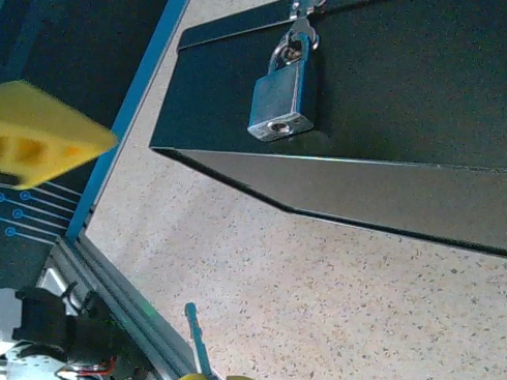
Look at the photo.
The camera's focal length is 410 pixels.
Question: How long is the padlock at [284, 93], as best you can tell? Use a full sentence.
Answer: The span of the padlock at [284, 93] along its longest direction is 5.2cm.

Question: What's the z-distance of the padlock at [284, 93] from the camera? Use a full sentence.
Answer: As far as I can tell, the padlock at [284, 93] is 17.7cm from the camera.

